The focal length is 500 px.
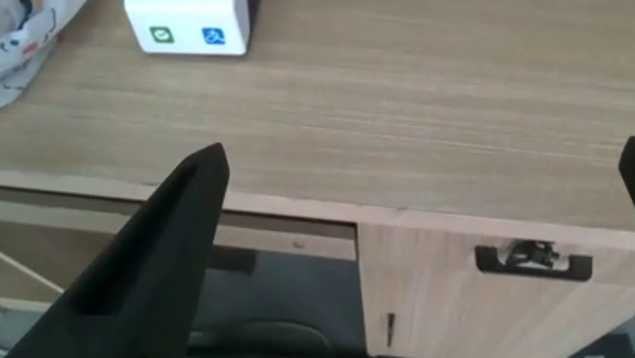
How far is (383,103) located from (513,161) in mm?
123

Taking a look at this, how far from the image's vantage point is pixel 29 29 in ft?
1.449

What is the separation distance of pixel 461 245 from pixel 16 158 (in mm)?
385

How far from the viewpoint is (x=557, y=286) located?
0.503m

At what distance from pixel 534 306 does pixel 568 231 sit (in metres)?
0.227

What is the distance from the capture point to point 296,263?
1.150m

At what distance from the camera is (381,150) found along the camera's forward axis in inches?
16.33

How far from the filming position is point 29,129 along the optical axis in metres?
0.455

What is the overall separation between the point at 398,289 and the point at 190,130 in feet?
1.027

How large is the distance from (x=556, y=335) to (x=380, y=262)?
315 millimetres

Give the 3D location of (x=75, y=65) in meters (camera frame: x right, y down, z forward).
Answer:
(-0.219, -0.105, 0.491)

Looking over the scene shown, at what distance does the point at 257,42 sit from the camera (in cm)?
49.2

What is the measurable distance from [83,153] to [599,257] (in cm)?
45.9

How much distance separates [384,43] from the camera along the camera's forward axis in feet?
1.573

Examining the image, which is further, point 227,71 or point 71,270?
point 71,270

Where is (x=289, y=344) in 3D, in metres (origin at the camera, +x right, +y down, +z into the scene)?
(-0.053, 0.346, 1.054)

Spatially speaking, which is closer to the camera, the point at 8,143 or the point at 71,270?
the point at 8,143

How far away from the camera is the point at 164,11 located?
0.447m

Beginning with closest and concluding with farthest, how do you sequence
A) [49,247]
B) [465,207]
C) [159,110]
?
[465,207] → [159,110] → [49,247]

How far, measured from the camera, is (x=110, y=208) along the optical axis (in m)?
0.516

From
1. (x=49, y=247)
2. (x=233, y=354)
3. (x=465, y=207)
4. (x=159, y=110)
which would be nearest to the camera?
(x=465, y=207)

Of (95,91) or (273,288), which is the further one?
(273,288)

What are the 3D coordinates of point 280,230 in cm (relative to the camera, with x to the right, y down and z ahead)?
(-3.3, 4.9, 48.7)
